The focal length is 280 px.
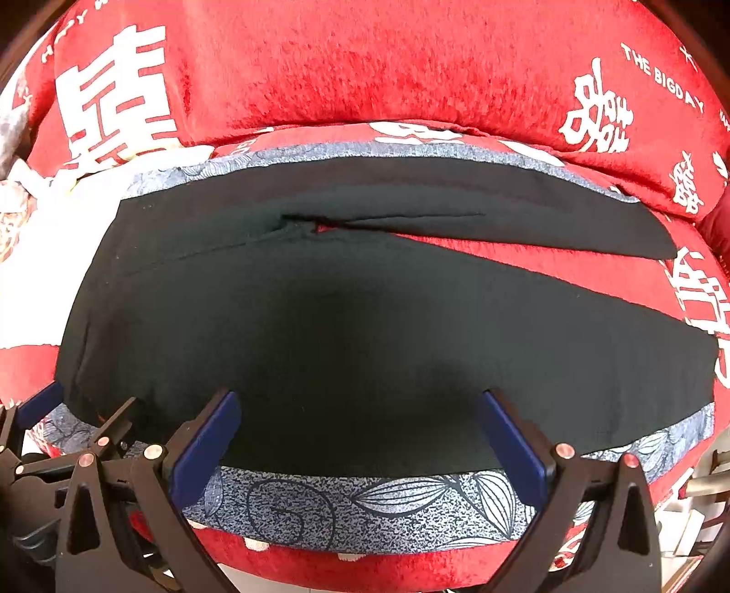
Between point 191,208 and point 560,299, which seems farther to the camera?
point 191,208

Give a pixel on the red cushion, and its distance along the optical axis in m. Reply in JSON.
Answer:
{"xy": [365, 69], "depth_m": 0.260}

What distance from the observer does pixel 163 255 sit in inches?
7.34

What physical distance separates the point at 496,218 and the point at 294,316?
16.1 cm

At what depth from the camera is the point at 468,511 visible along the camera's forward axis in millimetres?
115

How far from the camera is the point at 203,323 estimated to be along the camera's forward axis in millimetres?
160

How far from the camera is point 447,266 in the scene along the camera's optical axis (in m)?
0.173

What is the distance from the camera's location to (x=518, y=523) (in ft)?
0.354

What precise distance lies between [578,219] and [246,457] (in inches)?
13.05

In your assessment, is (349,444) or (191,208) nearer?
(349,444)

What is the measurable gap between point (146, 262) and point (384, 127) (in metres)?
0.334

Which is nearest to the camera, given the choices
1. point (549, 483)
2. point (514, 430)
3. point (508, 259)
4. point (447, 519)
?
point (549, 483)

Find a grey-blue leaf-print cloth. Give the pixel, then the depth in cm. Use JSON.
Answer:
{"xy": [365, 502], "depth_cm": 12.0}

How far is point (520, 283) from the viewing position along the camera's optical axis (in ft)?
0.553

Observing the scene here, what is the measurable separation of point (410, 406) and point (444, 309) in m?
0.060

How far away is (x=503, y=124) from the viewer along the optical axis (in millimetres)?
309

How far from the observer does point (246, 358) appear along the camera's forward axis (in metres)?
0.152

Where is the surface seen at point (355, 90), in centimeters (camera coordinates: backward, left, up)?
(-29.0, 0.5, 29.4)

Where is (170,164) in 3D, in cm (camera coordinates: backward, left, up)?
(-29.1, 26.8, 20.6)
